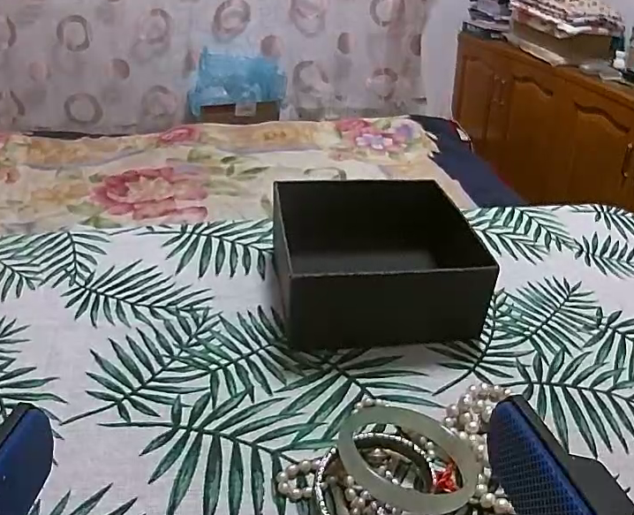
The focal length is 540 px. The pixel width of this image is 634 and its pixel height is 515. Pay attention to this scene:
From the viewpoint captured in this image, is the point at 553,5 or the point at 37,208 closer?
the point at 37,208

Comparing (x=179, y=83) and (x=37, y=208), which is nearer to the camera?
(x=37, y=208)

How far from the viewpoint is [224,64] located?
205.5 cm

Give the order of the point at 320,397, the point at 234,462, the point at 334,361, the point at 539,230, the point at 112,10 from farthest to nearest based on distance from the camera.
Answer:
the point at 112,10, the point at 539,230, the point at 334,361, the point at 320,397, the point at 234,462

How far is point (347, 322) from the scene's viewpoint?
0.320m

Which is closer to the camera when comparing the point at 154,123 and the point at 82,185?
the point at 82,185

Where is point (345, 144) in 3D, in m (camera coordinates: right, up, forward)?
(0.082, 0.312, 1.485)

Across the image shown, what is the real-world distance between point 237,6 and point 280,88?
0.381m

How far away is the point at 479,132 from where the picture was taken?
222.3cm

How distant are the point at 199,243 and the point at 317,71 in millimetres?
1896

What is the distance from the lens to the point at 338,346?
13.03 inches

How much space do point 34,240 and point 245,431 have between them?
272 millimetres

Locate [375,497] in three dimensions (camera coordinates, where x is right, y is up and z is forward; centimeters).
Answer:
(2.8, -10.8, 22.9)

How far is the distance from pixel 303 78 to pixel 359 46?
0.274 metres

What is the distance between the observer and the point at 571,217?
508 mm

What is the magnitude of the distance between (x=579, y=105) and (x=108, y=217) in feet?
4.781

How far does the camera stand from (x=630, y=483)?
0.245 metres

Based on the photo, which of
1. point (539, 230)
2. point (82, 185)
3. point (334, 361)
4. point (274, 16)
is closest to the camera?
point (334, 361)

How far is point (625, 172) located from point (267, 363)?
149.3cm

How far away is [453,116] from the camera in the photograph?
242.1cm

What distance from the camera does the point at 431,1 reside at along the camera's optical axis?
2130 mm

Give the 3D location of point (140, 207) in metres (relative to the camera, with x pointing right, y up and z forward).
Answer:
(-0.374, 0.107, 1.114)

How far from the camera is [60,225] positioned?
1.021 metres
